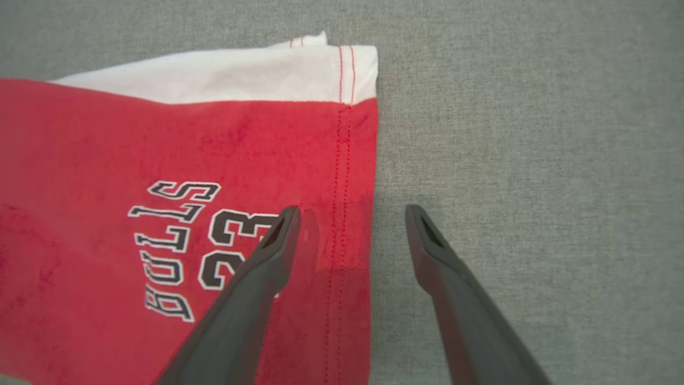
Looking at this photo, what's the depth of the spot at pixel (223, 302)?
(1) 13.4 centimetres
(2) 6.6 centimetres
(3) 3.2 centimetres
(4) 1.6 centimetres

(2)

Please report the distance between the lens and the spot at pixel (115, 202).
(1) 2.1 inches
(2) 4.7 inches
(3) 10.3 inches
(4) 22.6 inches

(2)

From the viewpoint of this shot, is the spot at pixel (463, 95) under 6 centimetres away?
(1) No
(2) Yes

(1)

